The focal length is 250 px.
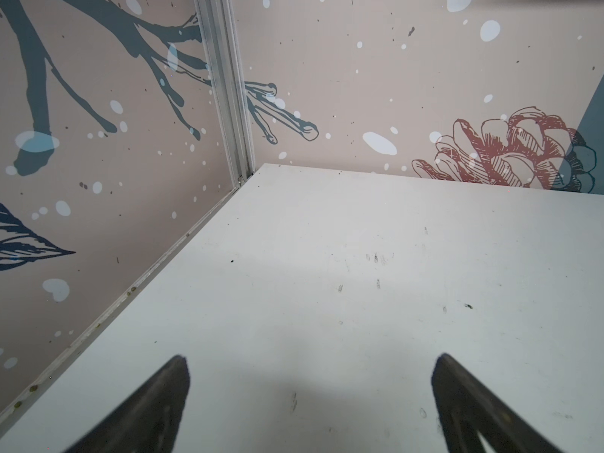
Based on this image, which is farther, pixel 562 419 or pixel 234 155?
pixel 234 155

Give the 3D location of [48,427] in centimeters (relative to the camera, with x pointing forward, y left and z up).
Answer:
(18.2, 17.4, -12.9)

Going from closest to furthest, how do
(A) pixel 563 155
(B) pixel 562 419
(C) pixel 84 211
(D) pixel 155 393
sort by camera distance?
(D) pixel 155 393 → (B) pixel 562 419 → (C) pixel 84 211 → (A) pixel 563 155

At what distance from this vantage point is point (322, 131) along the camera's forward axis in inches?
18.41

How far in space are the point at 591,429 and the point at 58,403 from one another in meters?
0.367

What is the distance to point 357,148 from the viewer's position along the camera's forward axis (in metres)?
0.465

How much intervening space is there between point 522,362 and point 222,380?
234 millimetres

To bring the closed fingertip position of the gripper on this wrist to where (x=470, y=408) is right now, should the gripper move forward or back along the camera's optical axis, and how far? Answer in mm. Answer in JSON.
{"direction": "back", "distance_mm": 22}

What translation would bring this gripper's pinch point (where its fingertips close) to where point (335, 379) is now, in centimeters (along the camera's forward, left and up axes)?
(10.0, -2.4, -6.0)

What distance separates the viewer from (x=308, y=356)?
0.210 meters

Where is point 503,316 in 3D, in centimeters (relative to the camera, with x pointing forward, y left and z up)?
(22.7, -18.2, -7.6)

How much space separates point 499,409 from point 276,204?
34.4cm

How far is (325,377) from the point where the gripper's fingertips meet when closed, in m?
0.119

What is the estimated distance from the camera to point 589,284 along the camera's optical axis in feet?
0.819

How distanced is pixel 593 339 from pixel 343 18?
0.452 metres

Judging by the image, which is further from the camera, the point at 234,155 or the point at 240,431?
the point at 234,155

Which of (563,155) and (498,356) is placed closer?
(498,356)

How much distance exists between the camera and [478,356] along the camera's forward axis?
20.2 cm

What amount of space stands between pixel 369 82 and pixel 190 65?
0.923ft

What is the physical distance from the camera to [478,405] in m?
0.070

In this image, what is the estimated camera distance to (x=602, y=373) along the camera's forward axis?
187 millimetres

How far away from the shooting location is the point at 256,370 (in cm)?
20.4

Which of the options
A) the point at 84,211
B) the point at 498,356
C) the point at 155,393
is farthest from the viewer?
the point at 84,211

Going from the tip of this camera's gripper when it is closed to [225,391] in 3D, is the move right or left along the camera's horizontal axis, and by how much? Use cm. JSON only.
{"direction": "left", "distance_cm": 5.8}

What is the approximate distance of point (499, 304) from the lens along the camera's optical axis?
23.7cm

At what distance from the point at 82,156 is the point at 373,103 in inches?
15.71

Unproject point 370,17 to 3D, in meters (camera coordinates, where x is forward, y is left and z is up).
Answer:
(0.364, -0.101, 0.286)
